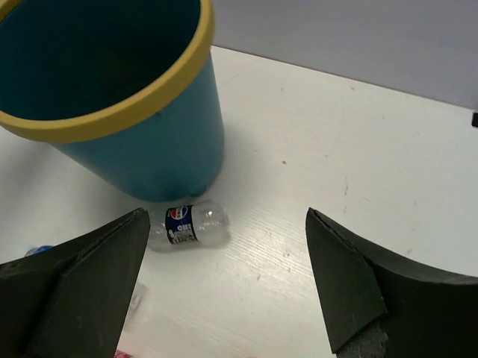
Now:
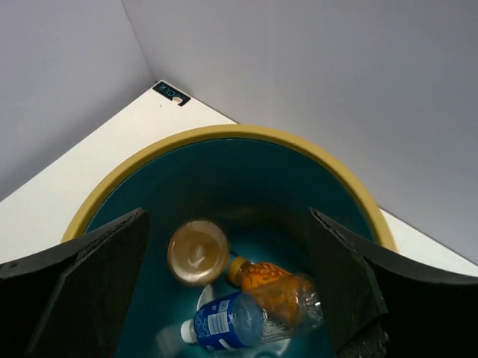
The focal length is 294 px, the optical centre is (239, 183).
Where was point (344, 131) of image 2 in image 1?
out of view
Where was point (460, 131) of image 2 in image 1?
out of view
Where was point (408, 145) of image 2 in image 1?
out of view
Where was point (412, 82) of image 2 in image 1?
out of view
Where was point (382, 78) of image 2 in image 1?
out of view
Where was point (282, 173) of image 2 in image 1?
out of view
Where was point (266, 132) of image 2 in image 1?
out of view
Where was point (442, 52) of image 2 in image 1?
out of view
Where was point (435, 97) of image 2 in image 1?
out of view
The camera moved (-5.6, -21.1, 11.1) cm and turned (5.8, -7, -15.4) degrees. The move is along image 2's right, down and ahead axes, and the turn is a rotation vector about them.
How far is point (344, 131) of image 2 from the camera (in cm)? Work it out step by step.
Same point in image 1: out of view, so can't triangulate
Depth by eye ≈ 44.1 cm
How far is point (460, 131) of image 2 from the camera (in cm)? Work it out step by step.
Same point in image 1: out of view, so can't triangulate
Depth by eye ≈ 32.2 cm
